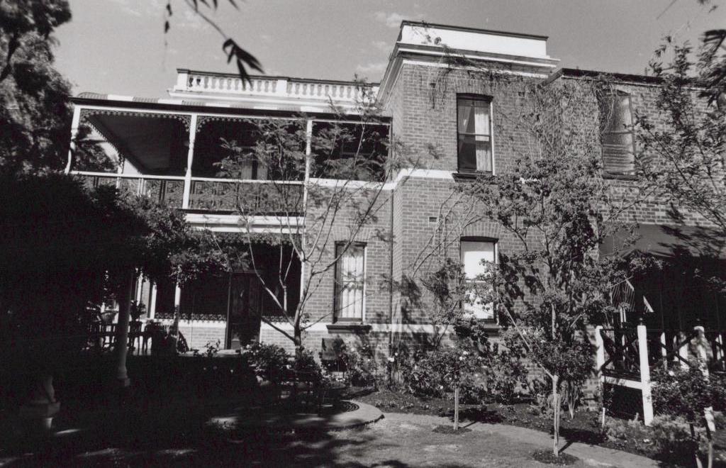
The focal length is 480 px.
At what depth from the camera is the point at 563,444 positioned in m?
6.89

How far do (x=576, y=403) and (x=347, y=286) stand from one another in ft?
18.1

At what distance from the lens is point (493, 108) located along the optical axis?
1188cm

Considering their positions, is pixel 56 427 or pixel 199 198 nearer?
pixel 56 427

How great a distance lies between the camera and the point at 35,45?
18.1 ft

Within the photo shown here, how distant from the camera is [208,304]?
14.4 metres

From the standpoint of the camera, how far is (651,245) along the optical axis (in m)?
8.80

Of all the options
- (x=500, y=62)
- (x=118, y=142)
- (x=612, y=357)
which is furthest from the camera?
(x=118, y=142)

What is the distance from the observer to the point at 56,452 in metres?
5.82

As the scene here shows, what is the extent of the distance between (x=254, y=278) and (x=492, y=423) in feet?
29.1

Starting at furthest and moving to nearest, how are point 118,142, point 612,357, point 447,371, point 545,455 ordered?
point 118,142, point 612,357, point 447,371, point 545,455

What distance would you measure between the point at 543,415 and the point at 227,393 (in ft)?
19.4

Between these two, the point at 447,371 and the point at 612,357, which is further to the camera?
the point at 612,357

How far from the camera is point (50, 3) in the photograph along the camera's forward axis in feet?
9.87

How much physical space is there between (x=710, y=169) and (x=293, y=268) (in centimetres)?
1067

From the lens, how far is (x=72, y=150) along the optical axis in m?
3.20

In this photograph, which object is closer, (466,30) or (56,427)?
(56,427)

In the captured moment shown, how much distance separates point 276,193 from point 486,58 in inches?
247

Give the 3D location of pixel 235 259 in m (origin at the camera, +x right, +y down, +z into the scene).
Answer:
(-2.70, 0.53, 10.09)

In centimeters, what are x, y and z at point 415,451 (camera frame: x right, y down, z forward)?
(68, 283, 624)

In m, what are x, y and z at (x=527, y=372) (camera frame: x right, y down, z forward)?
(3.48, 2.92, 10.09)

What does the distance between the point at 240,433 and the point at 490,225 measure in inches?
279

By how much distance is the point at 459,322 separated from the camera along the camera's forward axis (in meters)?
9.22
